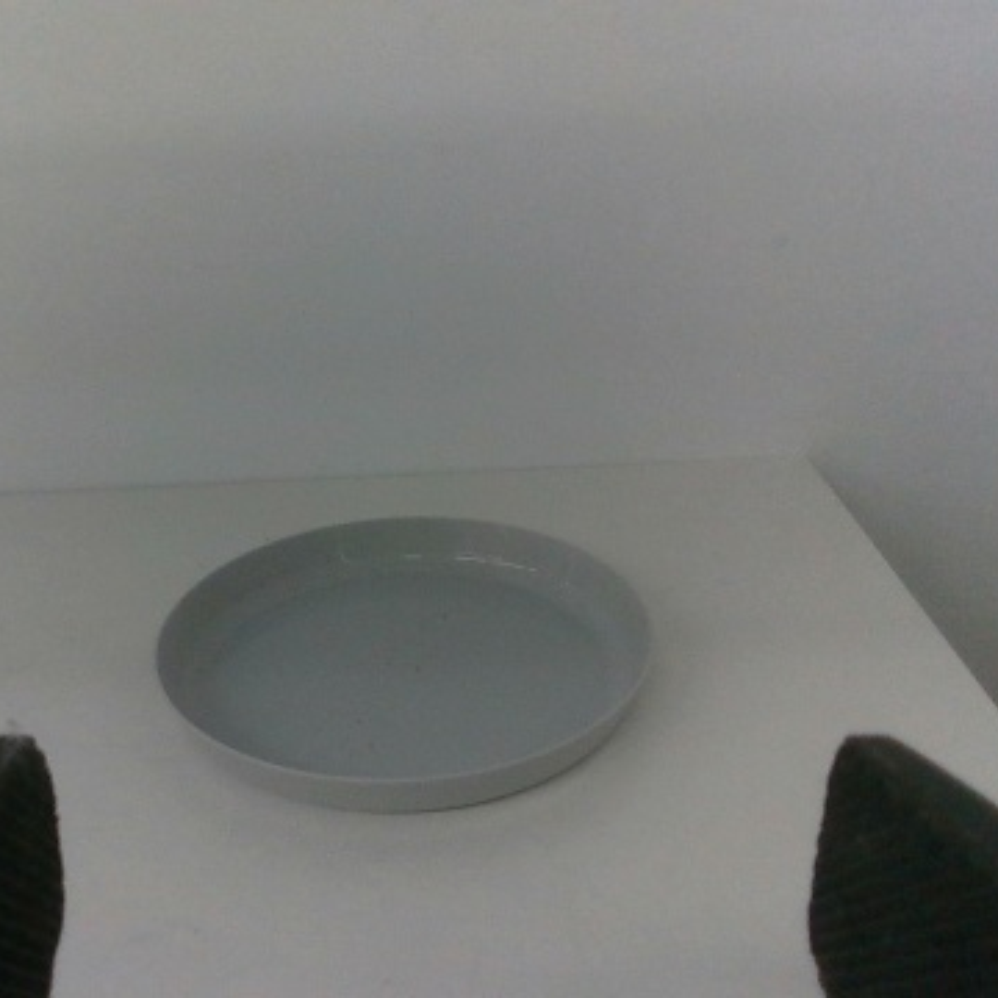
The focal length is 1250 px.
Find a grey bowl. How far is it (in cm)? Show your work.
Pixel: (406, 655)
Edges: (159, 665), (647, 665)
Apparent span = 647 - 159 = 488 px
Real span ≈ 18.2 cm
Depth = focal length · real span / apparent span = 1250 · 18.2 / 488 = 46.6 cm
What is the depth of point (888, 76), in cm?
57.0
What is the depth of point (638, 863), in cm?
38.9
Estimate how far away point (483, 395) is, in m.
0.64
